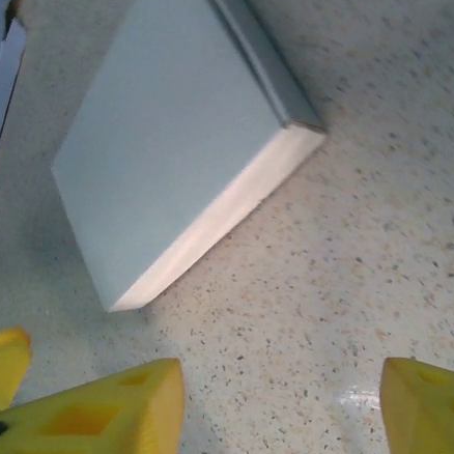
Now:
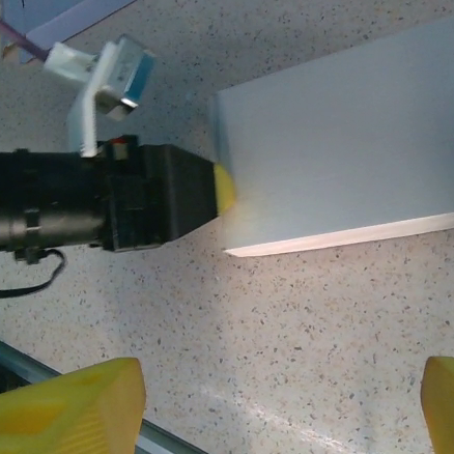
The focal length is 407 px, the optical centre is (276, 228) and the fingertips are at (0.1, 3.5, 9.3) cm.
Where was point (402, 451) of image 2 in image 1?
[380, 442]
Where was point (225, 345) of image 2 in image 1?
[187, 380]
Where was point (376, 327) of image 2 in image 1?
[294, 300]
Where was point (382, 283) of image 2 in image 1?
[279, 246]
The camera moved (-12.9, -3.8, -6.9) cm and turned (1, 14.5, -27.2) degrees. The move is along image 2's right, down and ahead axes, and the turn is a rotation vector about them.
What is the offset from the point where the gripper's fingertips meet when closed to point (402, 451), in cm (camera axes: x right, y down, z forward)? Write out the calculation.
In image 1: (380, 442)
Lens distortion: small
Corrected for the turn = (380, 442) rotated by (-1, -14.5, 27.2) degrees = (168, 451)
Shift in x = 168 − 402 = -234 px
Pixels from centre = 168 − 276 = -108 px
Depth = (focal length × move right − pixels from centre × move ahead) ÷ shift = (407 × (-12.9) − (-108) × (-6.9)) ÷ (-234) = (-5250.3 − 745.2) ÷ (-234) = -5995.5 ÷ (-234) = 25.6 cm
Right of the camera ≈ 8.0 cm
Down from the camera ≈ 14.2 cm
From the fingertips = (right, down, depth) − fingertips = (8.0, 14.2, 25.6) − (0.1, 3.5, 9.3) = (7.9, 10.7, 16.3) cm
Is that point where the fingertips would close? no
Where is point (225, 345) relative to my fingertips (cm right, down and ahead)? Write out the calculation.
In image 1: (187, 380)
Lens distortion: small
Corrected for the turn = (187, 380) rotated by (-1, -14.5, 27.2) degrees = (1, 315)
Shift in x = 1 − 225 = -224 px
Pixels from centre = 1 − 276 = -275 px
Depth = (focal length × move right − pixels from centre × move ahead) ÷ shift = (407 × (-12.9) − (-275) × (-6.9)) ÷ (-224) = (-5250.3 − 1897.5) ÷ (-224) = -7147.8 ÷ (-224) = 31.9 cm
Right of the camera = (x − centre x) × depth ÷ focal length = (225 − 276) × 31.9 ÷ 407 = -4.0 cm
Down from the camera = (y − centre y) × depth ÷ focal length = (345 − 228) × 31.9 ÷ 407 = 9.2 cm
From the fingertips = (right, down, depth) − fingertips = (-4.0, 9.2, 31.9) − (0.1, 3.5, 9.3) = (-4.1, 5.7, 22.6) cm
Is that point where the fingertips would close? no
